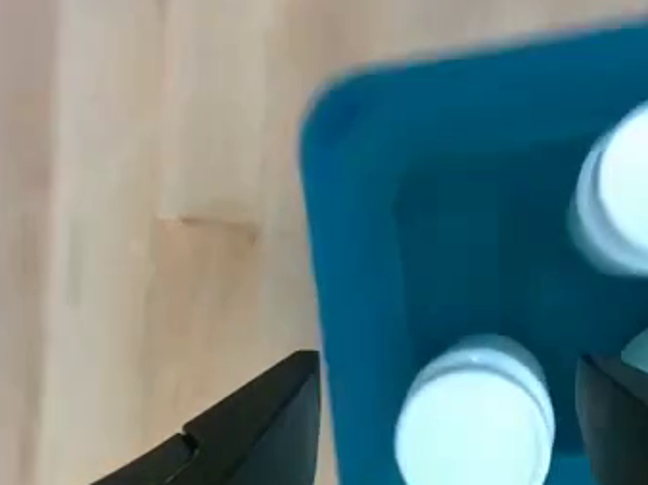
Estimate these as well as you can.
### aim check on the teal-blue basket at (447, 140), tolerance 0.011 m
No.

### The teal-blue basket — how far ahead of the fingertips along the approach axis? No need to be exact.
0.11 m.

